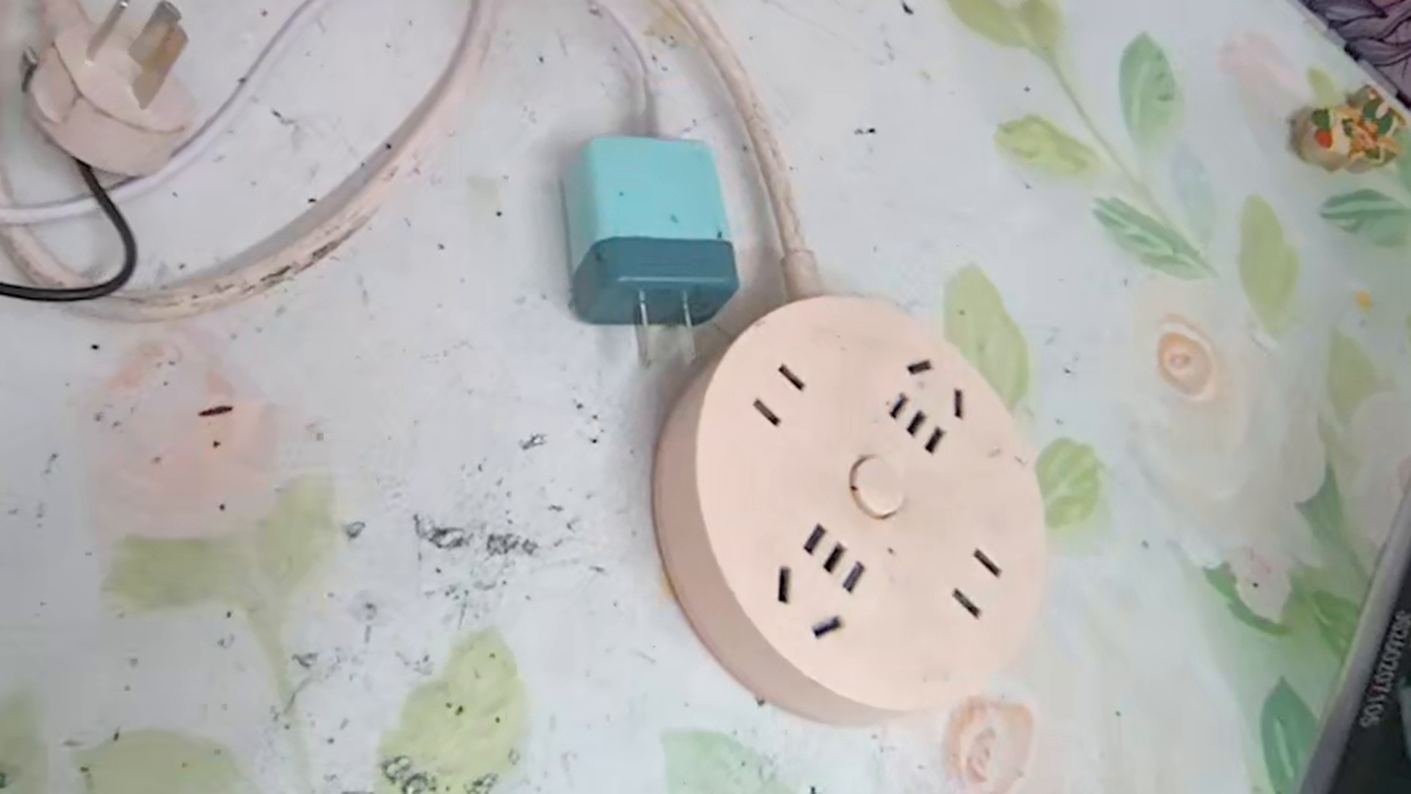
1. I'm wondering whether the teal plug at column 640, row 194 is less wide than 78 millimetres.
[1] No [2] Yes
[2] Yes
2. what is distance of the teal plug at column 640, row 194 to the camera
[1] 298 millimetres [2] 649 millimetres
[1] 298 millimetres
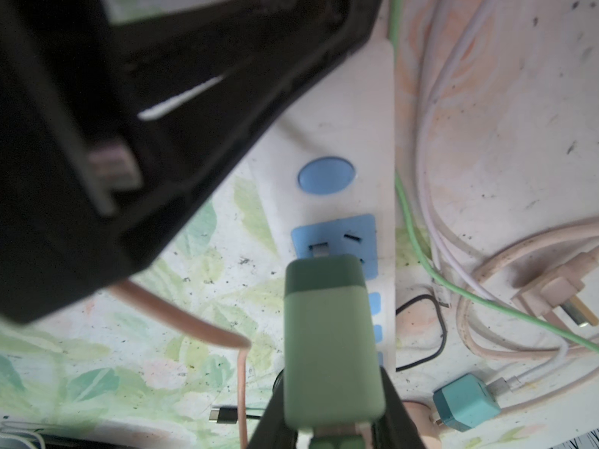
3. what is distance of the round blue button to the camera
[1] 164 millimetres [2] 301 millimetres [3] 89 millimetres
[3] 89 millimetres
